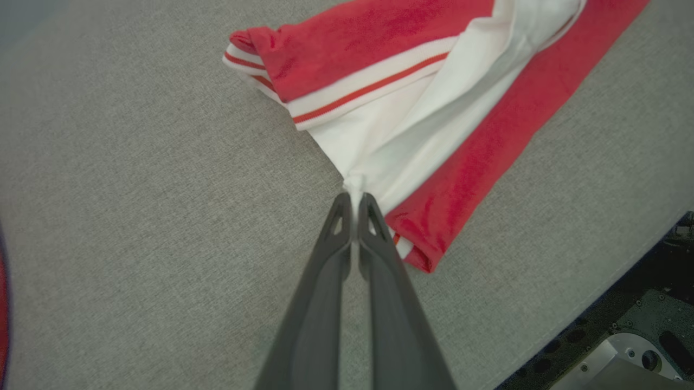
Q: Estimate how far from the lens point (77, 156) is. (in centimetres)
A: 18.8 centimetres from the camera.
Q: Distance from camera to point (167, 309): does it exceed 30 centimetres? Reply YES or NO.
A: NO
Q: Give me the depth of point (447, 133). (in centimetres)
A: Point (447, 133) sits about 14.0 centimetres away.
Q: Measure the straight-line distance from point (216, 188) to point (494, 306). (in centimetres)
A: Around 18.5 centimetres, point to point.
Q: how far away is point (216, 188) from the camera in this shot
(in centimetres)
A: 17.0 centimetres.
Q: what depth is point (436, 248) at
(in centimetres)
A: 15.0 centimetres from the camera.
Q: At what distance from the camera does point (78, 218) appear in centimetres?
A: That's 17.6 centimetres.
Q: depth of point (494, 306)
(in centimetres)
A: That's 15.4 centimetres.
